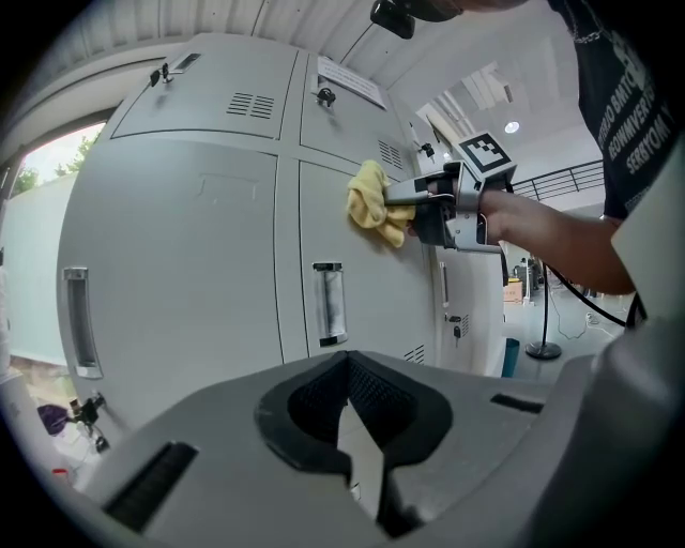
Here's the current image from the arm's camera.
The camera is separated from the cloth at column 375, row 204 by 21.5 centimetres.
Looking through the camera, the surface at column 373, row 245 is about 25.0 centimetres away.
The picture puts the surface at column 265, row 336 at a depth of 15.7 centimetres.
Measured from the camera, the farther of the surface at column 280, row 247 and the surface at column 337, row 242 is the surface at column 337, row 242.
